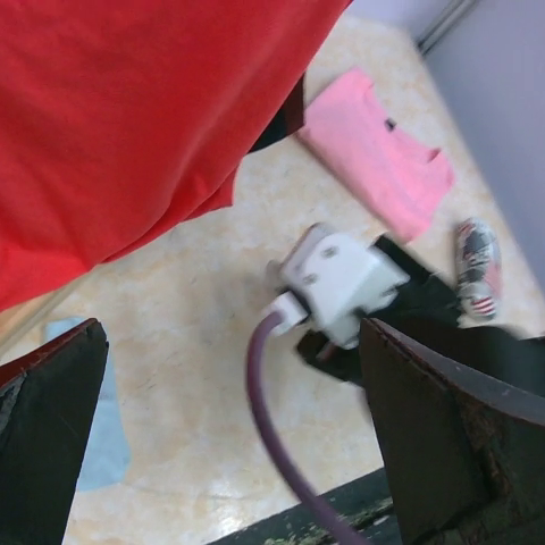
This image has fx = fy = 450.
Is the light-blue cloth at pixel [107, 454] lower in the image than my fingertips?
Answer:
yes
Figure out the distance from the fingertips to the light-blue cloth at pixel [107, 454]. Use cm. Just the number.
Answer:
26
